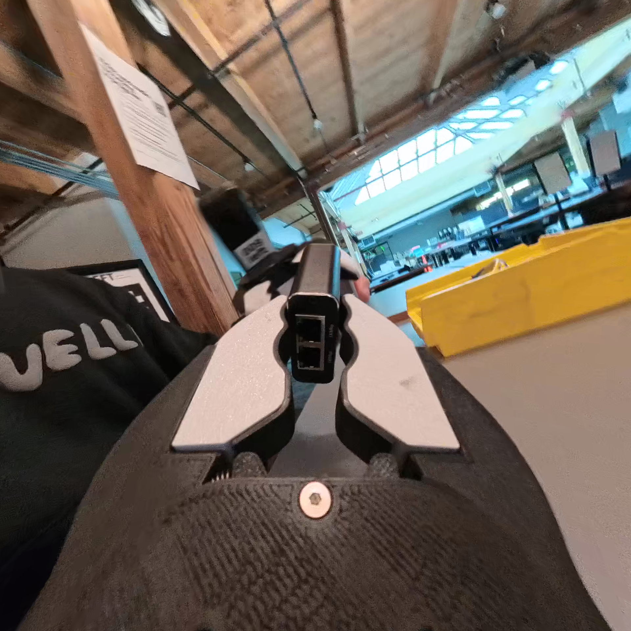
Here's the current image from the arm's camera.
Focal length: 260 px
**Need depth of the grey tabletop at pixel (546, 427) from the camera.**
213 millimeters

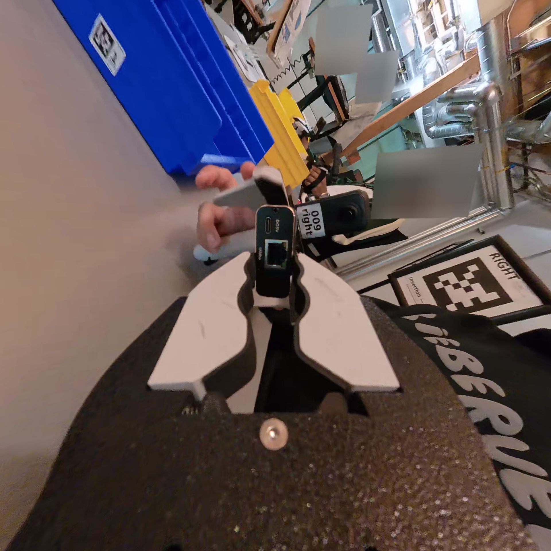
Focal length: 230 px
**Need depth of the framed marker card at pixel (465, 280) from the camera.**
658 millimeters

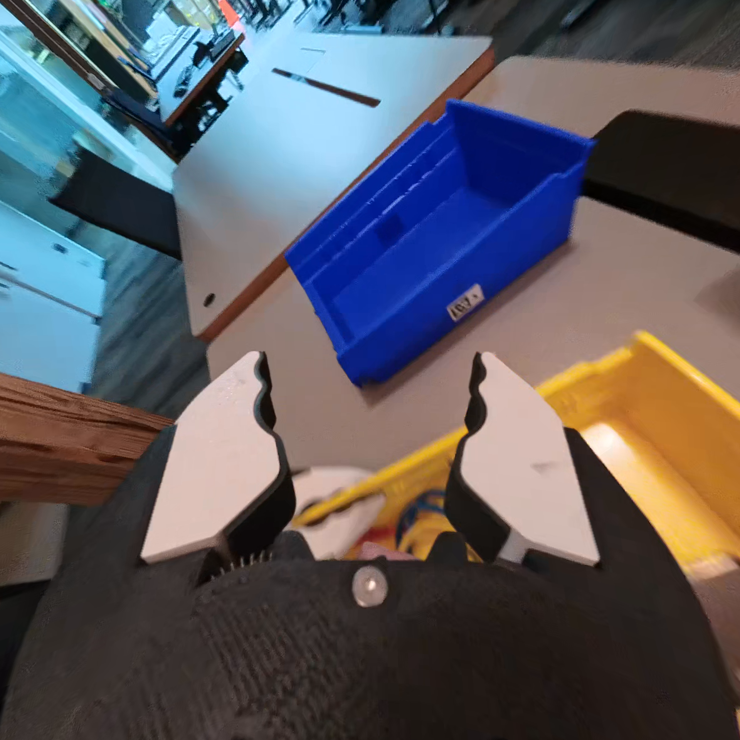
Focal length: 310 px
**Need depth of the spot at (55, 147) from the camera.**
3999 millimeters

